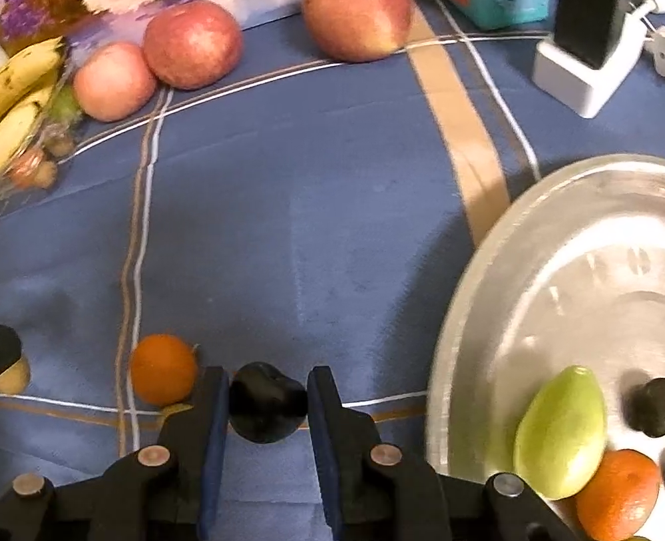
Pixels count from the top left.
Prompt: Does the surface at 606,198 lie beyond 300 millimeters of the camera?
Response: No.

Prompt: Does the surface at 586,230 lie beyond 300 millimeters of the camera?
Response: No.

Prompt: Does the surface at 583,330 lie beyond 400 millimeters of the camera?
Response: No.

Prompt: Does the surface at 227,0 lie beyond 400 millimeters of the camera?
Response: No.

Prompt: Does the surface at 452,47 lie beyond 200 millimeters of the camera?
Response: Yes.

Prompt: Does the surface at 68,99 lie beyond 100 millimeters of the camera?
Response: Yes.

